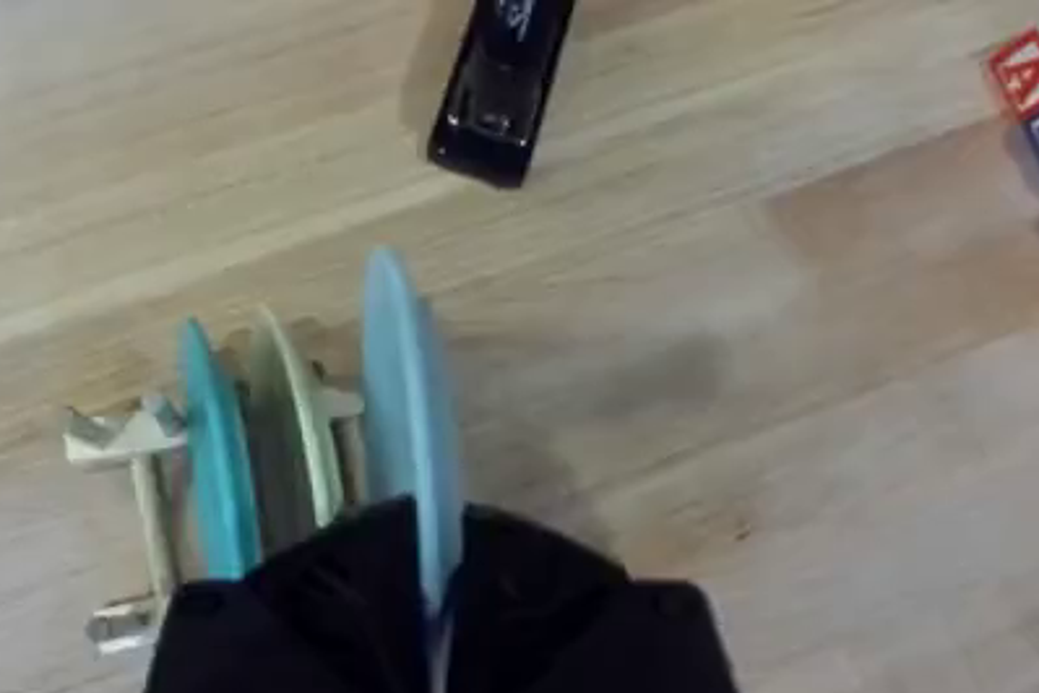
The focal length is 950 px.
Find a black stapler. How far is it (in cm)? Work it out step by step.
Pixel: (483, 141)
Endpoints: (453, 67), (548, 97)
Size in pixels = √((548 - 453)² + (97 - 67)²) = 100 px
Real size ≈ 3.9 cm
Distance = focal length · real size / size in pixels = 950 · 3.9 / 100 = 37.0 cm
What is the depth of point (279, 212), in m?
0.376
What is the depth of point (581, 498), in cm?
37.6
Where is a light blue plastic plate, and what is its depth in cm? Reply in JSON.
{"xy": [222, 478], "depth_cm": 23.8}
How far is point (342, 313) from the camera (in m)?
0.373
